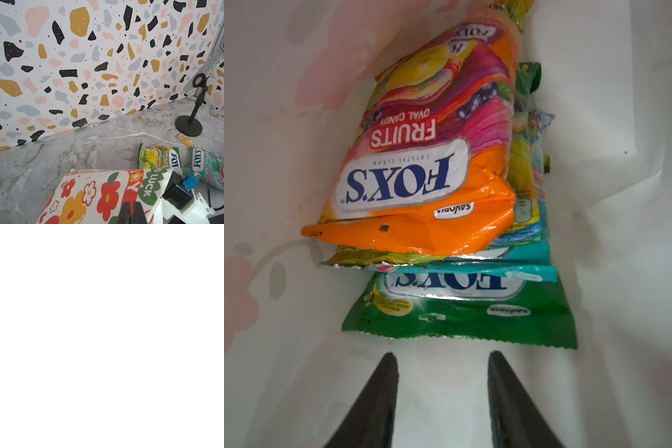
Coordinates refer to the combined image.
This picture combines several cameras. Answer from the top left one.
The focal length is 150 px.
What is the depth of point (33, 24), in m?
0.359
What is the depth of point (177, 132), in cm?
61.9
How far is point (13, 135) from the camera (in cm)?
49.0
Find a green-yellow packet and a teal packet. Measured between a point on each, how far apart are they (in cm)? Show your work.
Green-yellow packet: pixel (156, 156), depth ~ 47.3 cm
Teal packet: pixel (212, 168), depth ~ 46.8 cm
Difference across the image ~ 17.7 cm
Depth difference = 47.3 - 46.8 = 0.5 cm
Total distance = sqrt(difference across the image**2 + depth difference**2) = sqrt(17.7**2 + 0.5**2) = 17.7 cm
